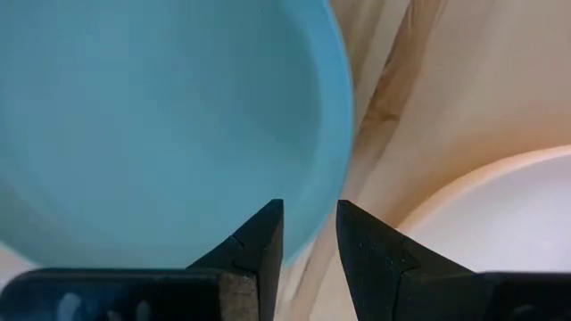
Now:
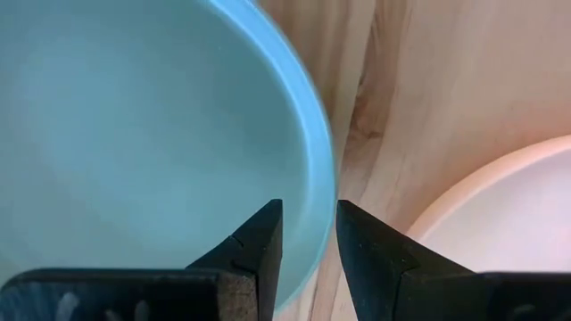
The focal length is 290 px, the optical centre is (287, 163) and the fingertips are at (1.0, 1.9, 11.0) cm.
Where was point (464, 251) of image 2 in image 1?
[454, 245]
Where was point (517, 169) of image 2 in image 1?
[515, 170]
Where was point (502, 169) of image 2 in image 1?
[503, 168]
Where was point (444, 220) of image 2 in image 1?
[438, 214]
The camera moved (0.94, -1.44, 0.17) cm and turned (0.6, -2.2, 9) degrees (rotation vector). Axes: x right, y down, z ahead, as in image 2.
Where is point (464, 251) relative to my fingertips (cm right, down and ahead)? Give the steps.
In image 1: (454, 245)
Lens distortion: small
Without the rotation = (454, 245) rotated by (-0.6, 2.2, -9) degrees = (481, 222)
Shift in y = 222 - 251 = -29 px
Pixels from centre = 222 - 163 = 59 px
Depth = (focal length * move down - pixels from centre * move ahead) / shift = (290 * (-1.44) - 59 * 0.17) / (-29) = (-417.6 - 10.03) / (-29) = -427.63 / (-29) = 14.7 cm
Right of the camera = (x - centre x) * depth / focal length = (464 - 287) * 14.7 / 290 = 9.0 cm
Down from the camera = (y - centre y) * depth / focal length = (251 - 163) * 14.7 / 290 = 4.5 cm
From the fingertips = (right, down, depth) - fingertips = (9.0, 4.5, 14.7) - (1.0, 1.9, 11.0) = (8.0, 2.6, 3.7) cm
Between the fingers? no
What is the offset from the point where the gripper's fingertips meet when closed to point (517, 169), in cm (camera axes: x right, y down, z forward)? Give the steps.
In image 1: (515, 170)
Lens distortion: small
Without the rotation = (515, 170) rotated by (-0.6, 2.2, -9) degrees = (532, 136)
Shift in y = 136 - 169 = -33 px
Pixels from centre = 136 - 163 = -27 px
Depth = (focal length * move down - pixels from centre * move ahead) / shift = (290 * (-1.44) - (-27) * 0.17) / (-33) = (-417.6 - (-4.59)) / (-33) = -413.01 / (-33) = 12.5 cm
Right of the camera = (x - centre x) * depth / focal length = (517 - 287) * 12.5 / 290 = 9.9 cm
Down from the camera = (y - centre y) * depth / focal length = (169 - 163) * 12.5 / 290 = 0.3 cm
From the fingertips = (right, down, depth) - fingertips = (9.9, 0.3, 12.5) - (1.0, 1.9, 11.0) = (8.9, -1.6, 1.5) cm
Between the fingers? no
